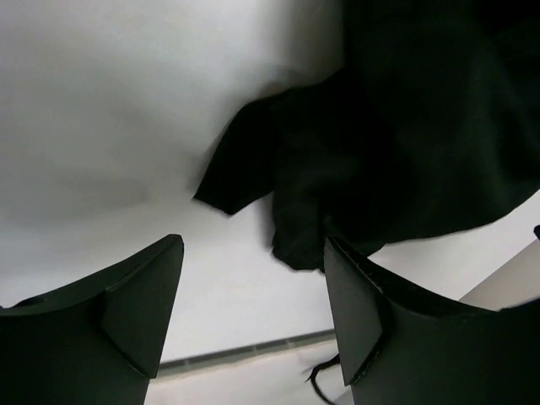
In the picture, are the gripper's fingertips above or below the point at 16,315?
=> above
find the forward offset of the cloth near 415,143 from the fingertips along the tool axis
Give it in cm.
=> approximately 1.7 cm
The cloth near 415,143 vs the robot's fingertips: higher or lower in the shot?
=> higher
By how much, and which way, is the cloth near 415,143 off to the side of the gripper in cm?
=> right: 6.3 cm
